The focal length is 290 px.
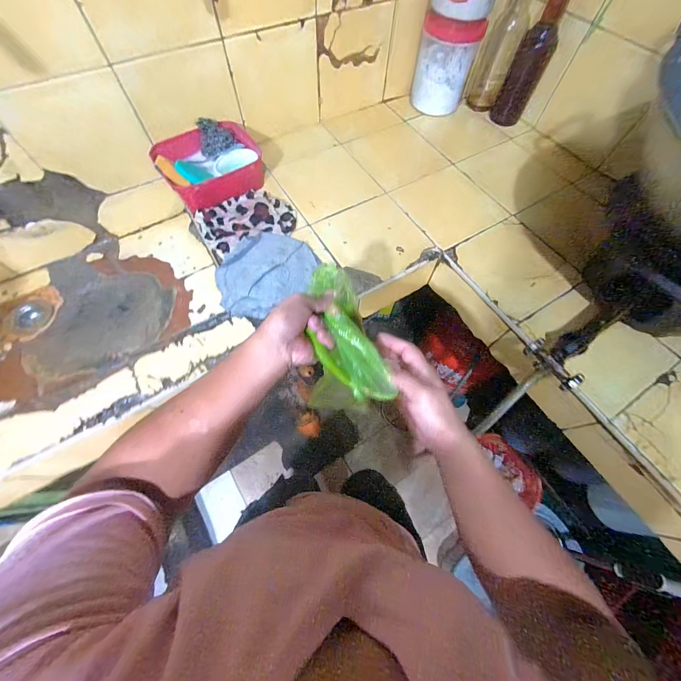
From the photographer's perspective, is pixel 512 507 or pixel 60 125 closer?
pixel 512 507

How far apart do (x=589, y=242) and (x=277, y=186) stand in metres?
0.628

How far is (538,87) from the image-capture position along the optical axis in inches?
28.04

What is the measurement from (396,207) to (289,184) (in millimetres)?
248

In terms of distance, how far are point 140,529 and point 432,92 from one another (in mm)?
985

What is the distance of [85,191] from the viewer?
2.052 feet

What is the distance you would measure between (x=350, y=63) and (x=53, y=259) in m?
0.821

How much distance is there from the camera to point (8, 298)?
2.114 ft

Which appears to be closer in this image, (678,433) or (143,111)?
(678,433)

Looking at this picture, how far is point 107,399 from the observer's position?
1.489 ft

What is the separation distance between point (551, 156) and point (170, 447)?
100.7 centimetres

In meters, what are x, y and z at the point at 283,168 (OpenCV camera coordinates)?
(-0.134, -0.403, 0.689)

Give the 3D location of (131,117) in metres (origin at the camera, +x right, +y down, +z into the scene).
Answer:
(-0.400, -0.427, 0.563)

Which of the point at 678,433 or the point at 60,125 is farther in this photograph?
the point at 60,125

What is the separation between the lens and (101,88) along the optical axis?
1.675 feet

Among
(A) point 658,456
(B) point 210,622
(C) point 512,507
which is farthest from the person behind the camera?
(A) point 658,456

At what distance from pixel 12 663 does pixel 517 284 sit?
2.309 feet

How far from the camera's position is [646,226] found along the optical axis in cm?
44.7

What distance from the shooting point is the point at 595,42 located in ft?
1.996

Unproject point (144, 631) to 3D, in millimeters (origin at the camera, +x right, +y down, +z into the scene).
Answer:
(-97, 145, 146)

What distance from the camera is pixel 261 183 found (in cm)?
65.5

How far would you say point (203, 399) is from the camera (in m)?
0.288

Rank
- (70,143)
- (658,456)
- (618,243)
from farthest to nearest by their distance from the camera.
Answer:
(70,143) → (618,243) → (658,456)
